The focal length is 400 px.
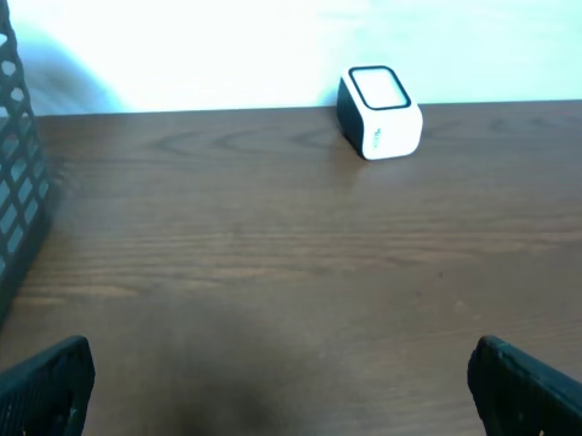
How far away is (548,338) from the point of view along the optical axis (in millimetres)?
347

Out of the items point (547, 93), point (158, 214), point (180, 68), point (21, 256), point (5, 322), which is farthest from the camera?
point (547, 93)

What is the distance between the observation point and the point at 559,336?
35.0 cm

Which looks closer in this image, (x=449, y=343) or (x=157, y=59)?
(x=449, y=343)

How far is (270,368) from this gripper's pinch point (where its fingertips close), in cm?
22.8

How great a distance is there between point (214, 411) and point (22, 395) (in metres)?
0.23

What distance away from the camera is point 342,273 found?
38.6cm

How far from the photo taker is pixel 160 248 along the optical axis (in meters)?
0.39

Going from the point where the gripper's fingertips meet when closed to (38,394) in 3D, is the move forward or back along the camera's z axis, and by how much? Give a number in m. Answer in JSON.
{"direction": "back", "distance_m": 0.021}

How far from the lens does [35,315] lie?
0.32m

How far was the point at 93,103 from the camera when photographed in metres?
0.57

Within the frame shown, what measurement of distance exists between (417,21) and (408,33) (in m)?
0.02

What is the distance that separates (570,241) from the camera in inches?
17.59

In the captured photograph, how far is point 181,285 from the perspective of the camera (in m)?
0.36

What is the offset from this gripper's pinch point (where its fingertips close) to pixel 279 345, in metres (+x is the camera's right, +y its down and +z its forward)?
(-0.006, 0.071, 0.226)

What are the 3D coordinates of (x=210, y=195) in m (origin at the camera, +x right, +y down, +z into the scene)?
(-0.095, -0.026, 0.458)

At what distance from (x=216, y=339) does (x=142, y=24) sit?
0.43m

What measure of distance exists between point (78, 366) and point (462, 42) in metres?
0.70

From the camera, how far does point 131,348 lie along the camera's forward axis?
0.31 metres

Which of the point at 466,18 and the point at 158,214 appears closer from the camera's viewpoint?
the point at 158,214

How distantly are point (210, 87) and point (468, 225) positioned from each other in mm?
408

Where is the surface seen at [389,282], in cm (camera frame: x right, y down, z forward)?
(9.4, 6.2, 38.1)

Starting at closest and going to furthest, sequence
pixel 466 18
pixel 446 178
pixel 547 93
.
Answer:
pixel 446 178 → pixel 466 18 → pixel 547 93

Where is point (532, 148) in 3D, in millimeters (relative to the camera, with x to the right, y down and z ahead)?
(364, -105, 601)

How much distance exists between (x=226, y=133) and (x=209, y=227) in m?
0.20

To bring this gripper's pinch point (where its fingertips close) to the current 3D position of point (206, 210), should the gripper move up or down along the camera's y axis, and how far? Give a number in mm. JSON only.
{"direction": "up", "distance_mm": 43}
